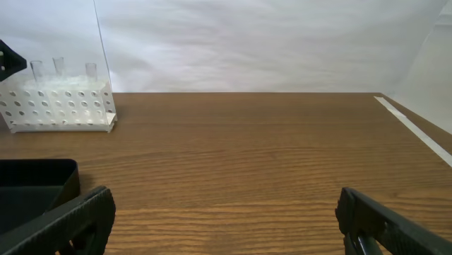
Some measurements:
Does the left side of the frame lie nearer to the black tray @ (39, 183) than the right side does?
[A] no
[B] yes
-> [B]
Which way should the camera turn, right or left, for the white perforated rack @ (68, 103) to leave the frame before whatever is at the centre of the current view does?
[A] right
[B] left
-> [A]
